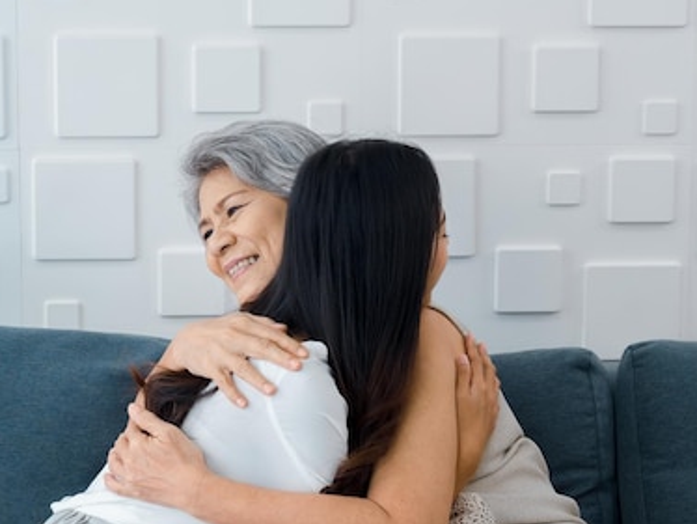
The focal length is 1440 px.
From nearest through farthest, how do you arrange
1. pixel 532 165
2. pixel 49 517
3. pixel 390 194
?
pixel 390 194 → pixel 49 517 → pixel 532 165

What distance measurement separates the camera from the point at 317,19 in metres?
2.41

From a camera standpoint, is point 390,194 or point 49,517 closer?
point 390,194

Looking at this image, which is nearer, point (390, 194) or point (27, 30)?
point (390, 194)

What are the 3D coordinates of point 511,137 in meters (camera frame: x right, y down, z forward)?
(0.28, -0.21, 2.47)

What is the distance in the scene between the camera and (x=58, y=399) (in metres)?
2.15

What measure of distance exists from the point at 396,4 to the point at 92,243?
25.5 inches

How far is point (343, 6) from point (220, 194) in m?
0.47

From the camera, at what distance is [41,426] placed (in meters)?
2.14

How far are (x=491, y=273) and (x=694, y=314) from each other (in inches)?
14.6

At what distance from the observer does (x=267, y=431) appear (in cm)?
168

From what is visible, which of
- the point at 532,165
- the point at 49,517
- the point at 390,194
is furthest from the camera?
the point at 532,165

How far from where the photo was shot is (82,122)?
2.38m

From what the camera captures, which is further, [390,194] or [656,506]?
[656,506]

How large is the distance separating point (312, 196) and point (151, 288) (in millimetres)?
744

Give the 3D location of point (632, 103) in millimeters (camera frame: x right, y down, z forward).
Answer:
(490, -273, 2485)

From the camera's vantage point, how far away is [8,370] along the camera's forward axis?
2.17 meters

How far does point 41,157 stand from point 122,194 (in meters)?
0.14

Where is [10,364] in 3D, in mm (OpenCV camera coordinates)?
(-510, 155, 2173)

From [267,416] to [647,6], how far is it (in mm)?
1168

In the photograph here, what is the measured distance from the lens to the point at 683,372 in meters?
2.28

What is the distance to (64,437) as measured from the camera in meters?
2.14

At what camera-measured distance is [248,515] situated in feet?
5.45
